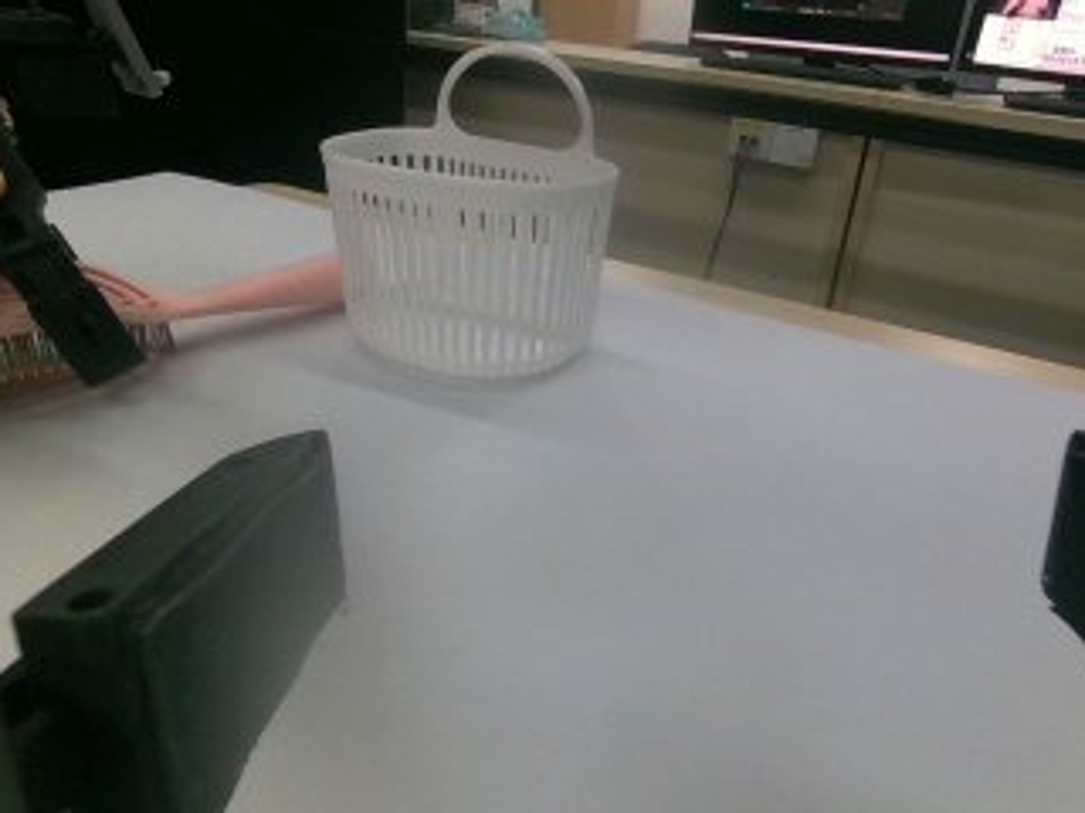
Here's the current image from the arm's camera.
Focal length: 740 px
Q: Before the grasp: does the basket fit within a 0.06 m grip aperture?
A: nope
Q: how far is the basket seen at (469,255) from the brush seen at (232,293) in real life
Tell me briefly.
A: Straight-line distance, the brush to the basket: 0.131 m.
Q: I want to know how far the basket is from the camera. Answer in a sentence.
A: The estimated depth of the basket from the camera is 0.309 m.
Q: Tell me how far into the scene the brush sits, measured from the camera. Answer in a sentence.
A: The image puts the brush at a depth of 0.352 m.
